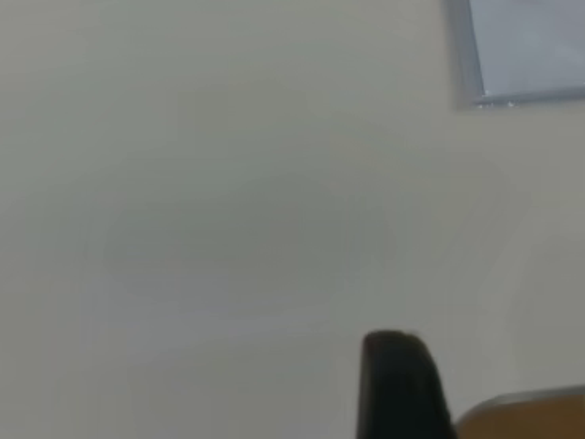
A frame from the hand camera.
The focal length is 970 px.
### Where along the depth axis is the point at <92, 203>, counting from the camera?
It's 0.499 meters away.

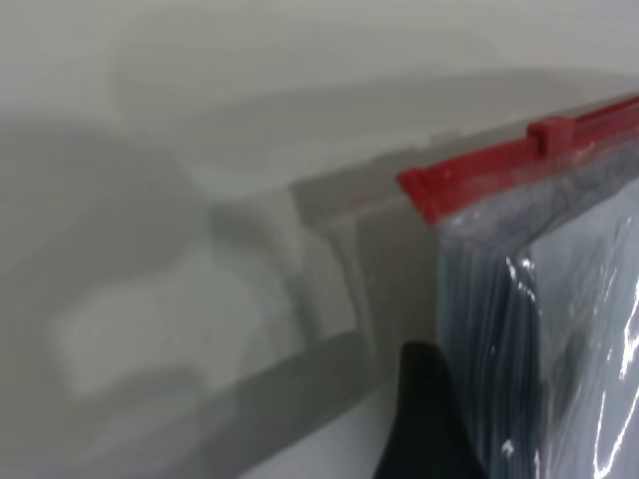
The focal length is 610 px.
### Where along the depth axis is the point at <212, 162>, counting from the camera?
It's 0.128 meters away.

